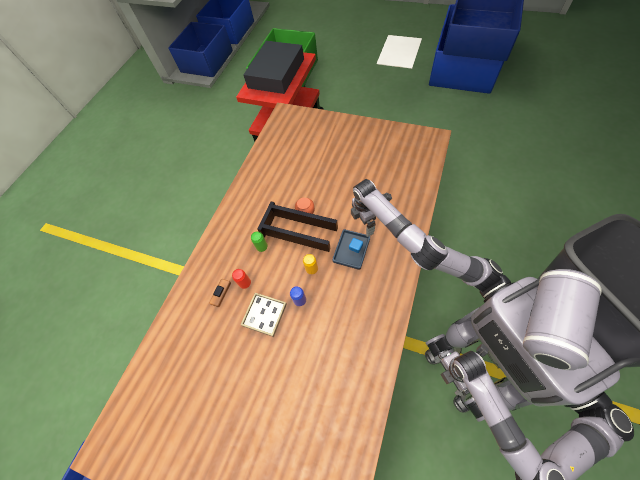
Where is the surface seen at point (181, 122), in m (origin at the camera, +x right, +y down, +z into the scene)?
(-1.442, -1.223, 3.418)

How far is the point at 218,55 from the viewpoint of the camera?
3.564m

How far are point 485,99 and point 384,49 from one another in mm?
1433

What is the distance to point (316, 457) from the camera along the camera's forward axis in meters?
1.201

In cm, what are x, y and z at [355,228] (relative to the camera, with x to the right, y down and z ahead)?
(17.7, -5.7, 164.1)

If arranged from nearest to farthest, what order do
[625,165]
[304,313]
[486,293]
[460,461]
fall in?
[486,293] → [304,313] → [460,461] → [625,165]

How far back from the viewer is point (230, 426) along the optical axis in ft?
4.185

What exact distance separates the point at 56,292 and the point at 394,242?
8.804 ft

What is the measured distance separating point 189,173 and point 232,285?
1.906 meters

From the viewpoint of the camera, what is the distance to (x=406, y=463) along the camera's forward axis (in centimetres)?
186.1

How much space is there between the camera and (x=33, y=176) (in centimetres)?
325.0

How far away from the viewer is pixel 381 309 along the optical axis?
143.5 cm

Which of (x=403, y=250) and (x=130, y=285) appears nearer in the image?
(x=403, y=250)

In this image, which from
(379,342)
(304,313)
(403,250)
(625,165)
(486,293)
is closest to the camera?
(486,293)

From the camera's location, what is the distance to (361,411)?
1257mm

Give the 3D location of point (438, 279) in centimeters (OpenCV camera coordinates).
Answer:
(85.0, 28.3, 235.4)

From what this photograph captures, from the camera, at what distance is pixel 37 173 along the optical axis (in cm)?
326.4

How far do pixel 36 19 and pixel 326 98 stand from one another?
110.73 inches

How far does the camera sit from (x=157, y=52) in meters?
3.432

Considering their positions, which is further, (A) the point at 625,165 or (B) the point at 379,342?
(A) the point at 625,165

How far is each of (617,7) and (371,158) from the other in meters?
4.076

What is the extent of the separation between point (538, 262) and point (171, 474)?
2494 millimetres
